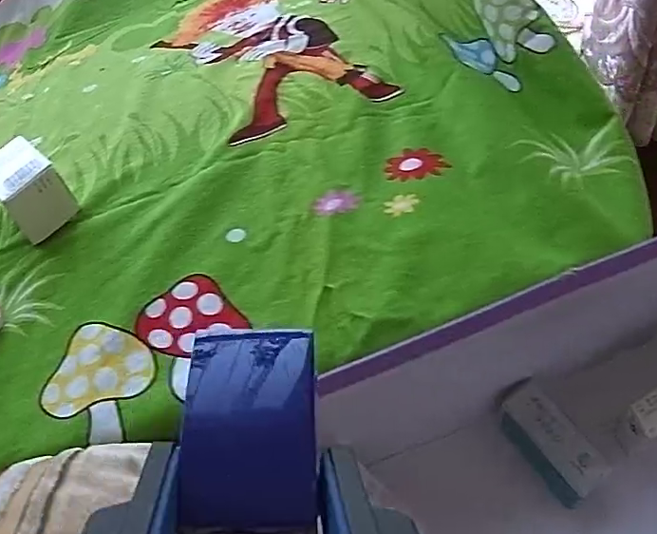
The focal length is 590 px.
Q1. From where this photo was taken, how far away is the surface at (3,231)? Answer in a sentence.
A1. I'd estimate 359 millimetres.

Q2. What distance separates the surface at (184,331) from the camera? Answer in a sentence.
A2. The camera is 283 millimetres from the surface at (184,331).

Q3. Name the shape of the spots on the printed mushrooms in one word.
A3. Round

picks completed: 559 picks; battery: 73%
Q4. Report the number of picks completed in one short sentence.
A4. 559 picks have been completed.

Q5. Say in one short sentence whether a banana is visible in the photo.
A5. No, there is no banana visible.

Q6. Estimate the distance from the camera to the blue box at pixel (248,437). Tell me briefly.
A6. About 117 millimetres.

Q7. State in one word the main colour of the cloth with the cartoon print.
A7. Green

